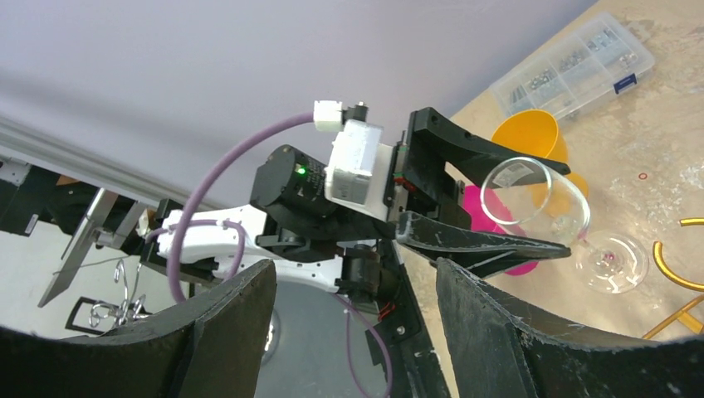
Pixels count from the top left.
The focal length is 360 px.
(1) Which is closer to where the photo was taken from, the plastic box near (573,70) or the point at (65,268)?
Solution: the plastic box near (573,70)
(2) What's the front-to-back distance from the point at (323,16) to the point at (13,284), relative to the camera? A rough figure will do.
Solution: 154 cm
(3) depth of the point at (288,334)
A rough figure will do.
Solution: 83 cm
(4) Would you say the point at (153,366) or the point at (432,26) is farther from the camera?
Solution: the point at (432,26)
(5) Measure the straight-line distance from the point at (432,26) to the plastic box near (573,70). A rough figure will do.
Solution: 24 cm
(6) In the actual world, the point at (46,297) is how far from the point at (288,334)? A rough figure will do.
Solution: 78 cm
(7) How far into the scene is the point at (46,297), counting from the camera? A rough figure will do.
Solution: 104 cm
